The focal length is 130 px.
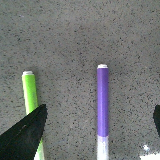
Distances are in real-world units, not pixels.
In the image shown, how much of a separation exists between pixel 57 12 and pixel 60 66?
3.15 inches

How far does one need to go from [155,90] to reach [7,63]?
8.59 inches

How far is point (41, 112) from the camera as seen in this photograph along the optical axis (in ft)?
0.294

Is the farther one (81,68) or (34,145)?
(81,68)

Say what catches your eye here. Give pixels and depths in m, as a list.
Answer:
- purple pen (103, 106): 0.178 m

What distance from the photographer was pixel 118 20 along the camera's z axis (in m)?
0.198

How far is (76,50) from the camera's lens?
0.194 metres

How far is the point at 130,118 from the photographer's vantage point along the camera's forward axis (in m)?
0.189

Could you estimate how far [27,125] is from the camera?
7.5 cm

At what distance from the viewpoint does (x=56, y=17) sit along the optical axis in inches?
7.78

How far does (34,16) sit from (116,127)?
20.0cm

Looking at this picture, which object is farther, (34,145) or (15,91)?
(15,91)

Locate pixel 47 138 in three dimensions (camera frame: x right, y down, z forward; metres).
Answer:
(-0.045, 0.081, 0.185)

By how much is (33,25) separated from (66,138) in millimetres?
169

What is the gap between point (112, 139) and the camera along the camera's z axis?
186mm

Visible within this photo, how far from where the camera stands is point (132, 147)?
0.186 m

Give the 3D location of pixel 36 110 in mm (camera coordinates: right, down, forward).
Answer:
(-29, 20, 90)

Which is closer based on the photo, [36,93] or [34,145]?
[34,145]
